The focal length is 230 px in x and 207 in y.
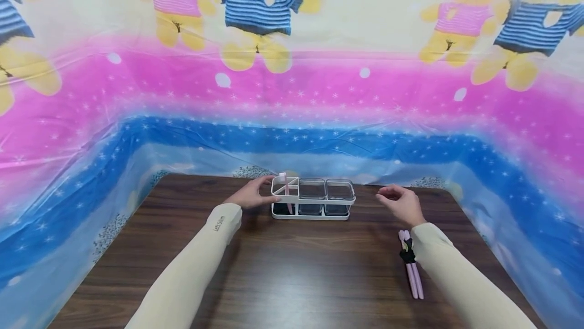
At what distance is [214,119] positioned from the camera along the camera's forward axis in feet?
2.135

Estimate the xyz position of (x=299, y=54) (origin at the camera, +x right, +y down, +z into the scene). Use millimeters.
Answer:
(9, -298, 552)

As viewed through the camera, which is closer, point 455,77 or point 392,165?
point 455,77

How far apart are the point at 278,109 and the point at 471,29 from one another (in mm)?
492

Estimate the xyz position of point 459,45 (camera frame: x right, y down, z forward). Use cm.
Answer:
(38.8, -31.8, 54.2)

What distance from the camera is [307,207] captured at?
2.219 ft

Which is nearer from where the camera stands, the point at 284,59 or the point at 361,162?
the point at 284,59

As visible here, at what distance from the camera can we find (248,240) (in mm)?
597

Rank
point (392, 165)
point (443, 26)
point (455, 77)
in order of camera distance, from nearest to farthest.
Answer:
point (443, 26) < point (455, 77) < point (392, 165)

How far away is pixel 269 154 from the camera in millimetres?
732

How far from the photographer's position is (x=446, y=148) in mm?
721

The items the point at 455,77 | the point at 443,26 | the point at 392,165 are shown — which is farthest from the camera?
the point at 392,165

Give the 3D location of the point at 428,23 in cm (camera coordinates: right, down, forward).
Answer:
(30.4, -36.3, 52.3)

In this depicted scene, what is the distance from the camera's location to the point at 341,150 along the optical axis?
73.8cm

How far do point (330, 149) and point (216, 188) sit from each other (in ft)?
1.290

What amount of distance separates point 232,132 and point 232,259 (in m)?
0.385

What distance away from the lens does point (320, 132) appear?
0.691 metres

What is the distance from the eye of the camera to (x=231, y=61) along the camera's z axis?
550 millimetres

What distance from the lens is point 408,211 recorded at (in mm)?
507

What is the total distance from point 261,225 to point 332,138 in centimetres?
35.6

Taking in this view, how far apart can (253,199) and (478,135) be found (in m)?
0.712

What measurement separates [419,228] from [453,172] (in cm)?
45.1

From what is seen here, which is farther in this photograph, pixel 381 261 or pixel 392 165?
pixel 392 165
